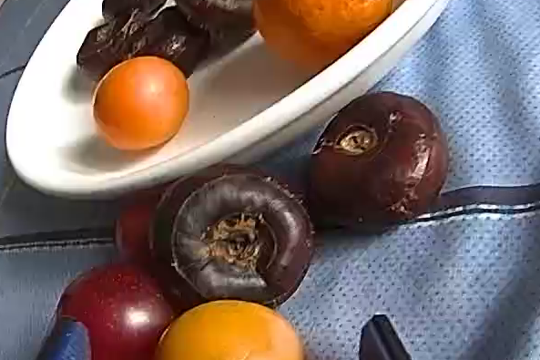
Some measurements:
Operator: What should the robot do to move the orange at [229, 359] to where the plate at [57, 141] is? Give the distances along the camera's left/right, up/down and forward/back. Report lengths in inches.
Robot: Left by 3.2 inches, then up by 2.3 inches, then forward by 5.5 inches.
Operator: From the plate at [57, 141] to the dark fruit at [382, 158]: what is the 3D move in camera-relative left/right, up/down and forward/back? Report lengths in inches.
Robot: Right by 4.8 inches, then down by 0.5 inches, then back by 4.6 inches.
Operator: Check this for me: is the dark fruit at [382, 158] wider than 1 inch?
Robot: Yes.
